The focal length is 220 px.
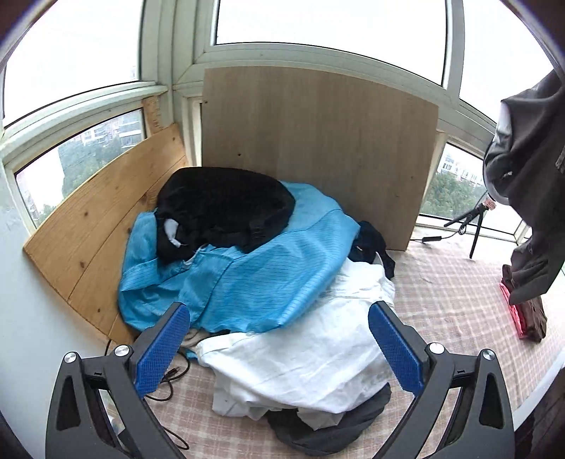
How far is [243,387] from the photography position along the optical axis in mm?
203

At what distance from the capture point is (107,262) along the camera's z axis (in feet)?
0.794

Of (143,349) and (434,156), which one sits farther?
(434,156)

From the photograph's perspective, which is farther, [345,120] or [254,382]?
[345,120]

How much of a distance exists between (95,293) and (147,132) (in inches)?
13.25

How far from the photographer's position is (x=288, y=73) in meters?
0.337

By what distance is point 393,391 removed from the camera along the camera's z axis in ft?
0.862

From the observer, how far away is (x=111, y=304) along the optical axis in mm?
240

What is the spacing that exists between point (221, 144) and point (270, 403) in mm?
458

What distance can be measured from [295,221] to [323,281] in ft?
0.480

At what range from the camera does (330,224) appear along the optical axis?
1.112 ft

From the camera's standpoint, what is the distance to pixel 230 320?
29.2 cm

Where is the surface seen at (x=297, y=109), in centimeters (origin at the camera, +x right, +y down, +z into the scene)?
(3.6, -25.9, 37.6)

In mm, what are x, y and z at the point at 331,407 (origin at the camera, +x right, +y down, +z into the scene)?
(58, 188, 185)

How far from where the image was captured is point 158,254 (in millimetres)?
323

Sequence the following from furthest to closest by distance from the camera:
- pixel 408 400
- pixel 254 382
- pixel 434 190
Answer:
1. pixel 434 190
2. pixel 408 400
3. pixel 254 382

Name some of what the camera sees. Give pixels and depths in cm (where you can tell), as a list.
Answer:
- white shirt (304,353): 22.1 cm
- small tripod (476,231)
- black garment (222,208): 38.5 cm
- checked mat (452,293): 41.9 cm
- blue striped shirt (254,279): 30.1 cm

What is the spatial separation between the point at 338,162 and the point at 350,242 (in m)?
0.198
